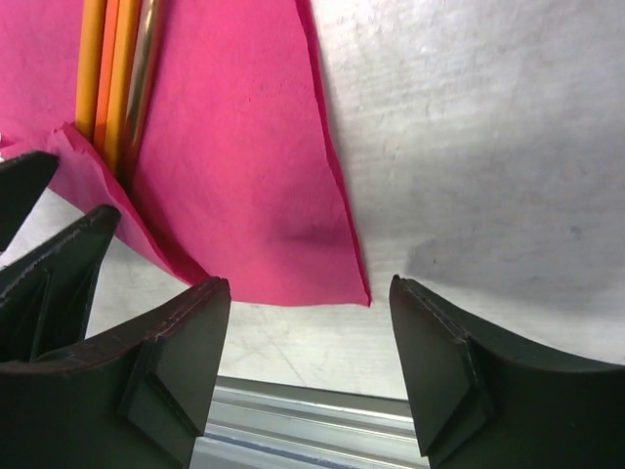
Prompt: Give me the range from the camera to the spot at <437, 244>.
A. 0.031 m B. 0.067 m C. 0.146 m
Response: C.

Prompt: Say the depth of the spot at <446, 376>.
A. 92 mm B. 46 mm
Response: A.

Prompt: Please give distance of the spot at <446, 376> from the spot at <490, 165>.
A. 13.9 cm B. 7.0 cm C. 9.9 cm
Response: B.

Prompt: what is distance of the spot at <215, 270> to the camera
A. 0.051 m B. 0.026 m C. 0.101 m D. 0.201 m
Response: D.

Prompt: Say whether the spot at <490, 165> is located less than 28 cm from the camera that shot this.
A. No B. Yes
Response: B.

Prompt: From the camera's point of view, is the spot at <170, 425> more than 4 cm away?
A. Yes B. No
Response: A.

